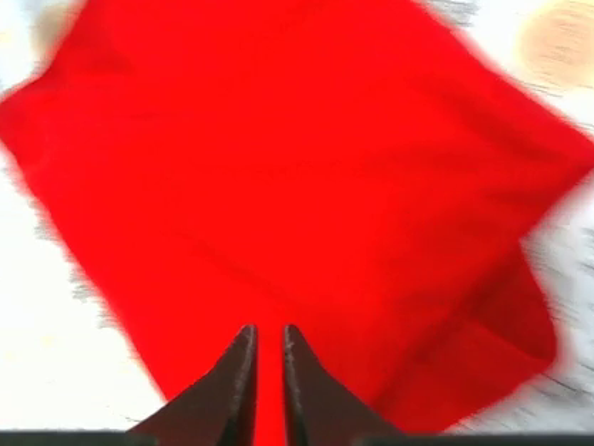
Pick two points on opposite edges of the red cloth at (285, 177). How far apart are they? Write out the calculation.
True span ≈ 19.6 cm
Endpoints: (105, 296), (472, 56)
Apparent span = sqrt((472 - 105)^2 + (296 - 56)^2) = 439 px
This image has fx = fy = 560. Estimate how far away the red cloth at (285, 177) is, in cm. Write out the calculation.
Depth = focal length * true span / apparent span = 560 * 19.6 / 439 = 25.0 cm
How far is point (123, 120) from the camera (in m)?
0.277
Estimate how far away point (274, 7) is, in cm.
24.7
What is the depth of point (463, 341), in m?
0.212
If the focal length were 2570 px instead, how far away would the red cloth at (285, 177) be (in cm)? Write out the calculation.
Depth = focal length * true span / apparent span = 2570 * 19.6 / 439 = 114.7 cm
